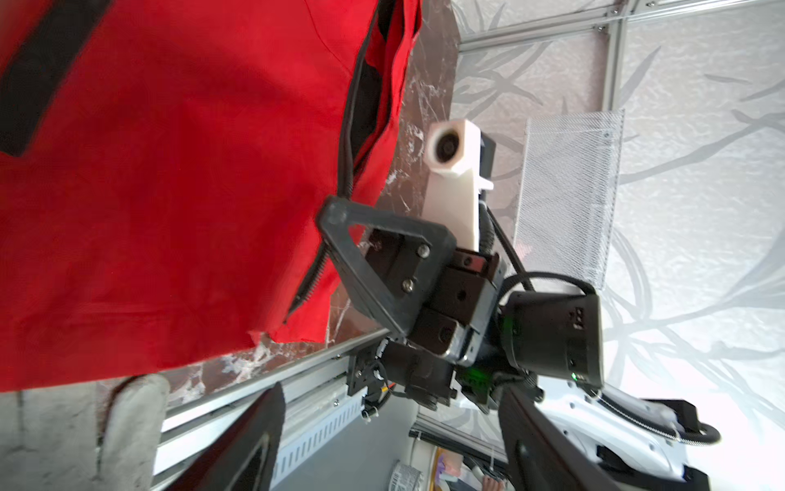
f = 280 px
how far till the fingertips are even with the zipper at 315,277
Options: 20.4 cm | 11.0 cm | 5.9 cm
5.9 cm
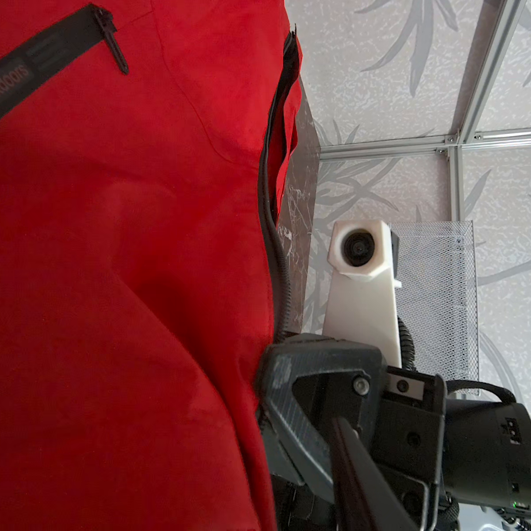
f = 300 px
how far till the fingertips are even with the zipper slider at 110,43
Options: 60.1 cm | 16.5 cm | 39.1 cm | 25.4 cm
16.5 cm
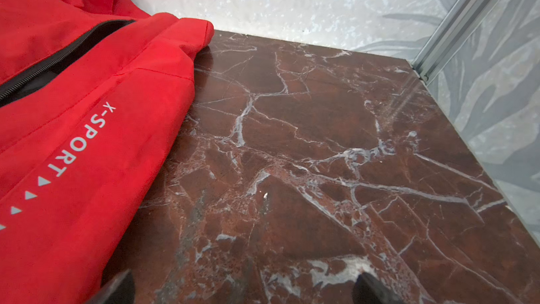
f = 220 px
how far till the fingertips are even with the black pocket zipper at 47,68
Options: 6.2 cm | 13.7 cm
13.7 cm
